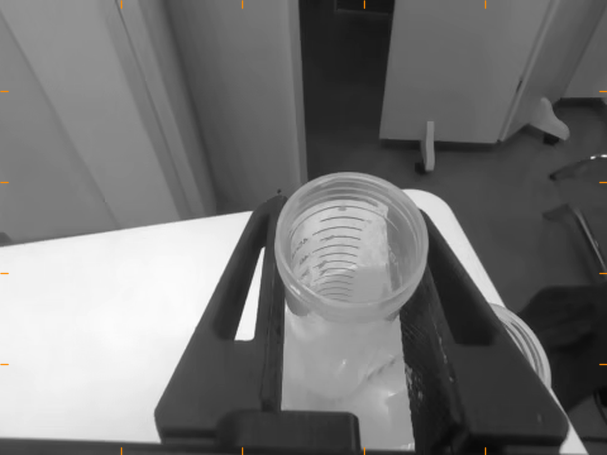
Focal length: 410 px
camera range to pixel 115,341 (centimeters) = 24.0
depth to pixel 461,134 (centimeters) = 134.9
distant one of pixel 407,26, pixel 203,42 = pixel 407,26
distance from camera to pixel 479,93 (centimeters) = 123.4
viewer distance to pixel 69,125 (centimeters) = 98.1
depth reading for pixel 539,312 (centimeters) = 88.2
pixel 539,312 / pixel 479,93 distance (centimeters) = 68.2
